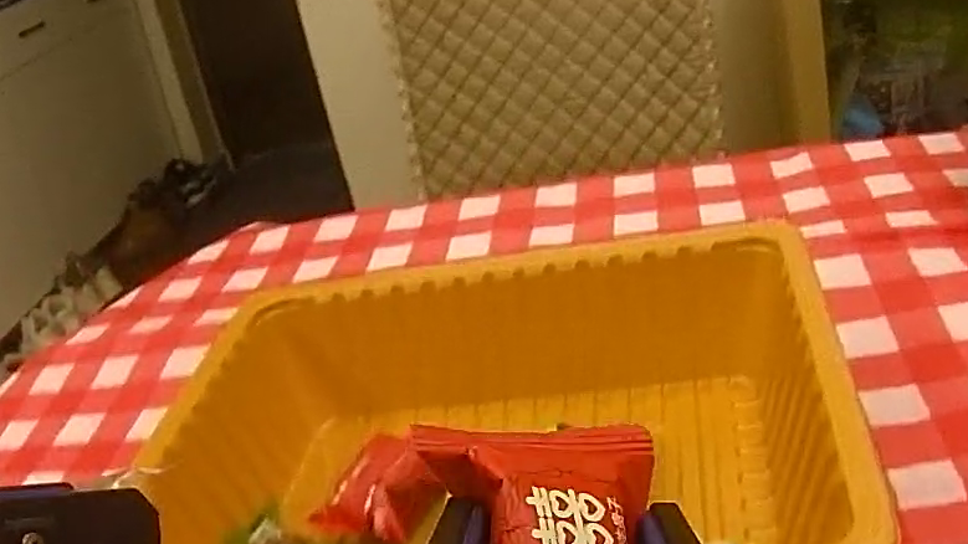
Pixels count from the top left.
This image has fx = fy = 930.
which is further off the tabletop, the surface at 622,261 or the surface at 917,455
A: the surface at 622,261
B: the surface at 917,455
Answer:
A
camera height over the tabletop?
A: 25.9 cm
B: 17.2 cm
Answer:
A
